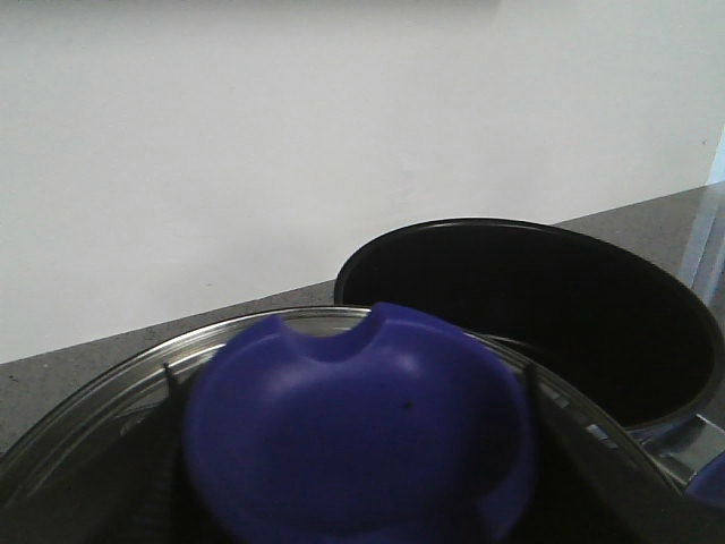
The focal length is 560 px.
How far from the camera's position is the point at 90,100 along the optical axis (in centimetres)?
37.8

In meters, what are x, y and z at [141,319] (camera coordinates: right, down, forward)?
(-0.184, 0.057, 0.464)

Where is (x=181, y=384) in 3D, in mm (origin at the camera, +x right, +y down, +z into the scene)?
(-33, 24, 101)

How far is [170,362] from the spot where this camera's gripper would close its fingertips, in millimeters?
82

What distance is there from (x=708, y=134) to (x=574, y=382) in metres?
0.523

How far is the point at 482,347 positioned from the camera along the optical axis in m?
0.115

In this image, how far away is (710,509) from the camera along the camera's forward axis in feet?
0.230

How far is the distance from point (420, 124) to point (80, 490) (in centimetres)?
46.7

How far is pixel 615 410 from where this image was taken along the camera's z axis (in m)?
0.317

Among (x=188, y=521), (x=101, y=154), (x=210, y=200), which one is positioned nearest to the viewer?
(x=188, y=521)

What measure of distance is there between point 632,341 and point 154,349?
257 millimetres

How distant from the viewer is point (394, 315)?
0.395 ft

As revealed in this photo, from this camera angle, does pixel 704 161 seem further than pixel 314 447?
Yes

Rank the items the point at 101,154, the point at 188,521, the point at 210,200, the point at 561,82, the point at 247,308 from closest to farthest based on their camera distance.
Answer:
1. the point at 188,521
2. the point at 101,154
3. the point at 210,200
4. the point at 247,308
5. the point at 561,82

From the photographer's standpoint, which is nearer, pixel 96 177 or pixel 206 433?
pixel 206 433

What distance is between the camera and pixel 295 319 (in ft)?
0.622

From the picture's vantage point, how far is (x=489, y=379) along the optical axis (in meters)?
0.109

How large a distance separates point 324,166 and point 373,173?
1.95 inches

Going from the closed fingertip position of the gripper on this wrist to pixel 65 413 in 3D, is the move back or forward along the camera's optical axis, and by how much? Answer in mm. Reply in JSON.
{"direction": "forward", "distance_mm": 37}

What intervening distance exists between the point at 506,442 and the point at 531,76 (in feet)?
1.659

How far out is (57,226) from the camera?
402 mm

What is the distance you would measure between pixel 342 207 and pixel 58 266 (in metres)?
0.231

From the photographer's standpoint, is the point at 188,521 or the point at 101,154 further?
the point at 101,154

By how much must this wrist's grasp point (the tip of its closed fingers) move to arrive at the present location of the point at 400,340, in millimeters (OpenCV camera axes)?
(8, -14, 0)

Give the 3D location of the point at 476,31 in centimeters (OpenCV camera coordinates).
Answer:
(10.0, -19.2, 49.5)

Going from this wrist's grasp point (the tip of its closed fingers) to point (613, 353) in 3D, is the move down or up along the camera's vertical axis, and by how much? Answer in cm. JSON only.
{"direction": "down", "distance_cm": 2.7}

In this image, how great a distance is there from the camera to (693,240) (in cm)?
61.9
